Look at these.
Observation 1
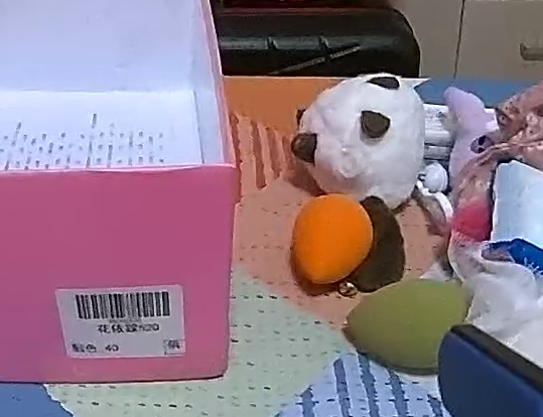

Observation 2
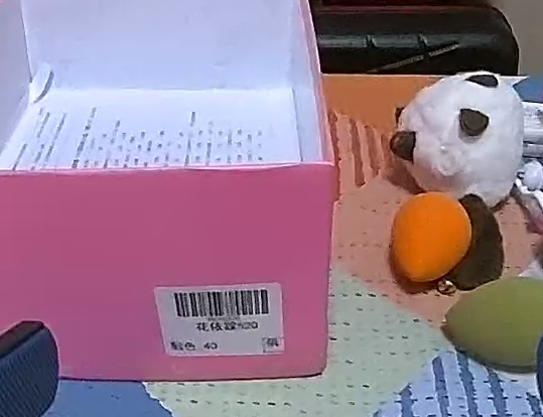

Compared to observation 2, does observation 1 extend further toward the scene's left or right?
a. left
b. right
b.

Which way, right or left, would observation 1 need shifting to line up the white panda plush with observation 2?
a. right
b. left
a.

